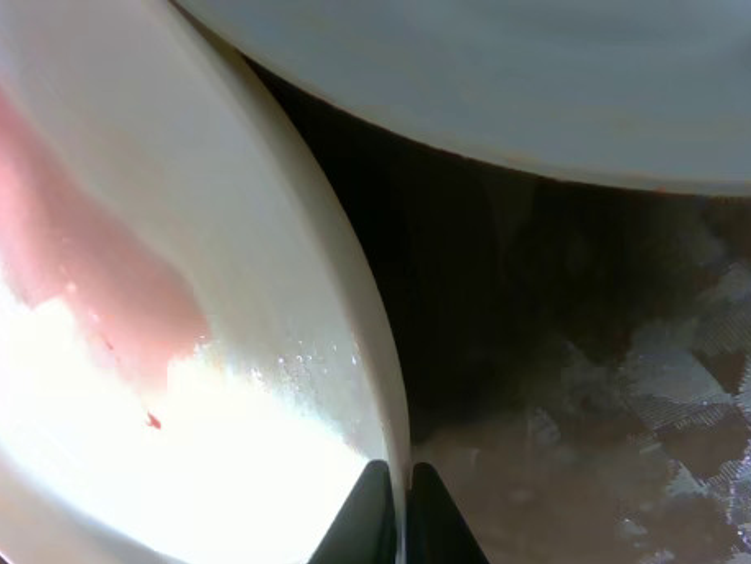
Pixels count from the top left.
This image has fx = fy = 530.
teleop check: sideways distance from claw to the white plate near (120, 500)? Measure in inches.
left by 3.3 inches
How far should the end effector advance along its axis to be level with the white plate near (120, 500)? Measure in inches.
roughly 1.9 inches
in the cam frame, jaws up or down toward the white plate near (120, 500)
down
